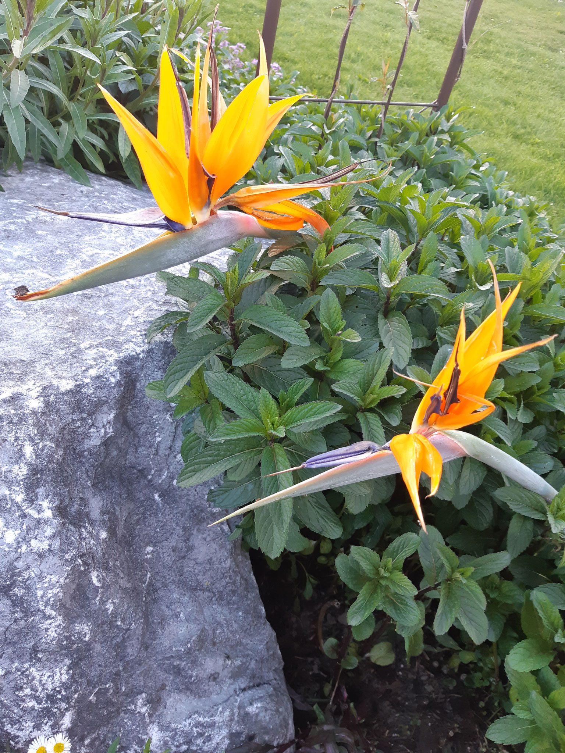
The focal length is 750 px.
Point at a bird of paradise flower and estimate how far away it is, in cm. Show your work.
Location: (198, 176)
Edges: (38, 300), (294, 95)
Size in the image = sqrt((294 - 38)**2 + (300 - 95)**2) = 328 px
Real size ~ 19.3 cm
Depth = focal length * real size / size in the image = 750 * 19.3 / 328 = 44.1 cm
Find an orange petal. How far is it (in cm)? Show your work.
Location: (171, 117)
Edges: (164, 48), (185, 186)
Size in the image = sqrt((185 - 164)**2 + (186 - 48)**2) = 140 px
Real size ~ 7.9 cm
Depth = focal length * real size / size in the image = 750 * 7.9 / 140 = 42.3 cm
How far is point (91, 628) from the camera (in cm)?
59.0
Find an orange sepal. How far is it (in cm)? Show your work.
Location: (155, 165)
Edges: (99, 85), (188, 224)
Size in the image = sqrt((188 - 99)**2 + (224 - 85)**2) = 165 px
Real size ~ 9.3 cm
Depth = focal length * real size / size in the image = 750 * 9.3 / 165 = 42.3 cm
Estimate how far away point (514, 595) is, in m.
0.606
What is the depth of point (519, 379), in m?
0.597
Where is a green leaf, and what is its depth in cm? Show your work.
Location: (276, 510)
Edges: (271, 559), (276, 444)
Size in the image = sqrt((276 - 271)**2 + (559 - 444)**2) = 115 px
Real size ~ 8.2 cm
Depth = focal length * real size / size in the image = 750 * 8.2 / 115 = 53.5 cm
